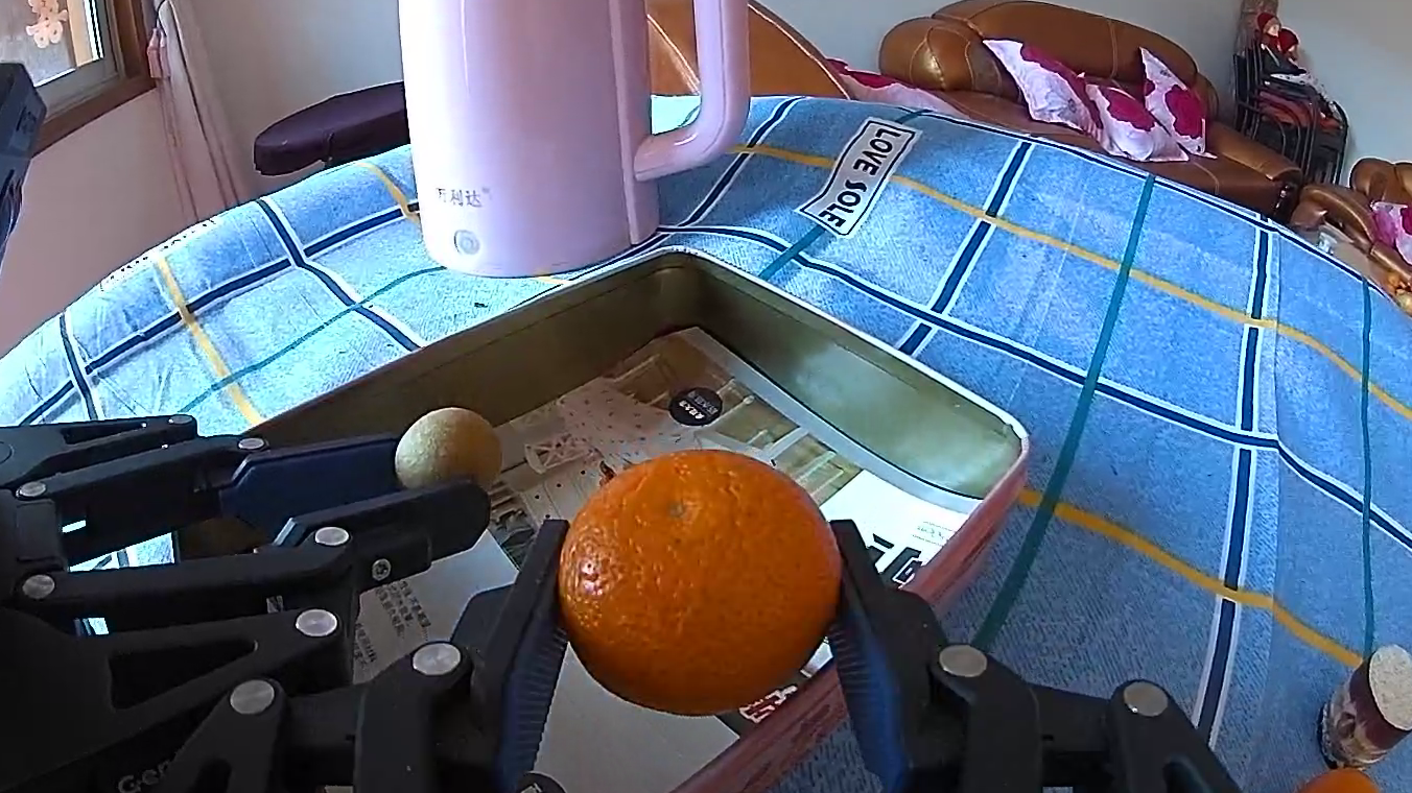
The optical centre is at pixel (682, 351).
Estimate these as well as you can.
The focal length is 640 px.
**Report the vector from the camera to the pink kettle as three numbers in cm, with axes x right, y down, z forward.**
(-7.6, -14.0, 26.8)

